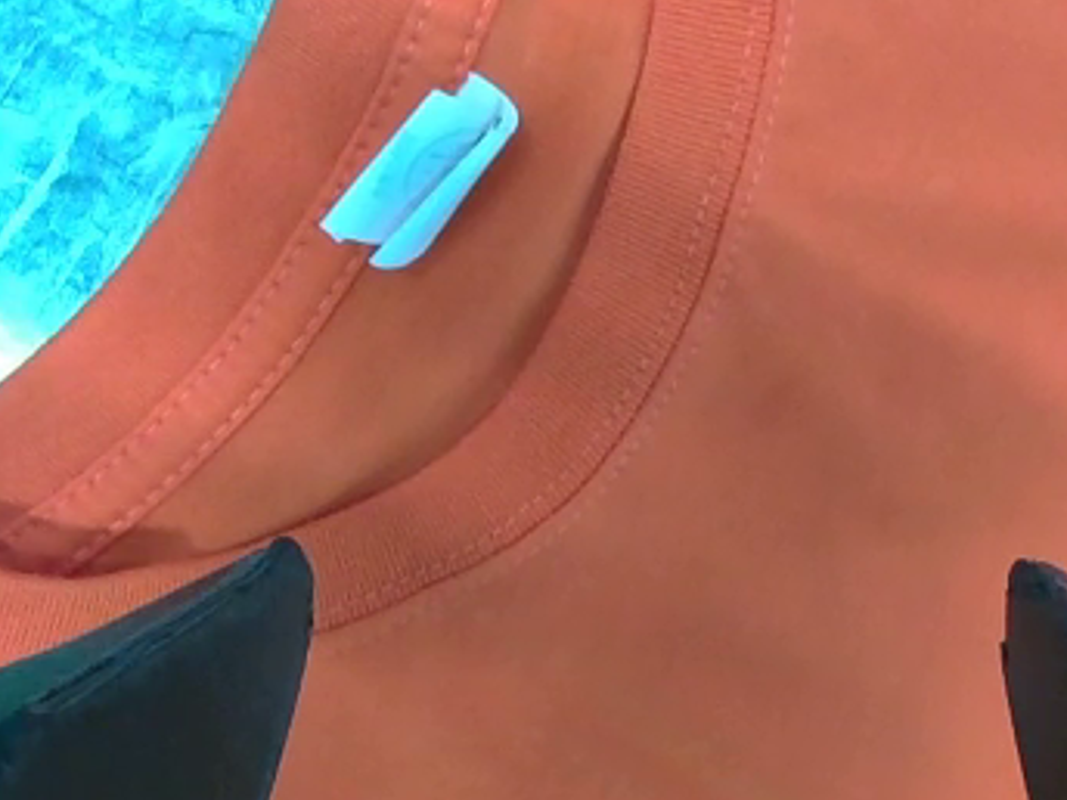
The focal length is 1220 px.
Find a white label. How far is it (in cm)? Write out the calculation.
Location: (423, 178)
Edges: (367, 243), (496, 88)
Size in the image = √((496 − 367)² + (243 − 88)²) = 202 px
Physical size ≈ 3.0 cm
Distance = focal length × physical size ÷ size in the image = 1220 × 3.0 ÷ 202 = 18.1 cm
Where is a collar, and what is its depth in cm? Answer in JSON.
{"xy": [705, 150], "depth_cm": 19.9}
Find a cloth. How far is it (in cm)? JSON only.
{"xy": [659, 618], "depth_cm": 21.9}
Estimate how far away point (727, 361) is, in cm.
21.0
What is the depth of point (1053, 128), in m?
0.214
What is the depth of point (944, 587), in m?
0.233
